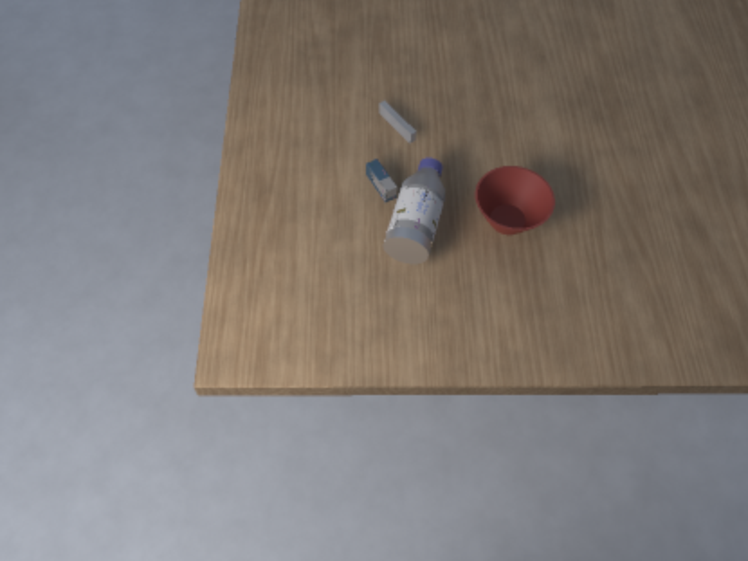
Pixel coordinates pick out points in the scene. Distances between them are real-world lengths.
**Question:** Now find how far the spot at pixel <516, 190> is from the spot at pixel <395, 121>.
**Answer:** About 19.2 centimeters.

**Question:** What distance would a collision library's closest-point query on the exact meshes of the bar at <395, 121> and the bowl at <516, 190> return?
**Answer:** About 12.7 centimeters.

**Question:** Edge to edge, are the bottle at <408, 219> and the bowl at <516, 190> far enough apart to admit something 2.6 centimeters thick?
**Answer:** Yes.

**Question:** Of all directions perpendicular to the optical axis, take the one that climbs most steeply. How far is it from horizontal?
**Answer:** About 29 deg.

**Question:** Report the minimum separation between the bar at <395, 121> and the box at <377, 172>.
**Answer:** About 6.5 centimeters.

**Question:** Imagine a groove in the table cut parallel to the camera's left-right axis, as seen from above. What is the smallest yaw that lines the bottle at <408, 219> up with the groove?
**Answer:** About 74 deg.

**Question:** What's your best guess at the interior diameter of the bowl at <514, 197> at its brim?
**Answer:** About 9.0 centimeters.

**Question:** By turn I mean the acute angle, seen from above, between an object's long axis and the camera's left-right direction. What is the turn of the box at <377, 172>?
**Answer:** About 61 deg.

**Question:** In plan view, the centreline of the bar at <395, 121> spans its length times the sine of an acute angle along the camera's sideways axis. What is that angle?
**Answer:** About 39 deg.

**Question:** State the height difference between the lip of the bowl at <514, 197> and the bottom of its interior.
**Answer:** About 4.6 centimeters.

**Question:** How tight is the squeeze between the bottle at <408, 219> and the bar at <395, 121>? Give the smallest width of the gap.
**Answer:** About 5.7 centimeters.

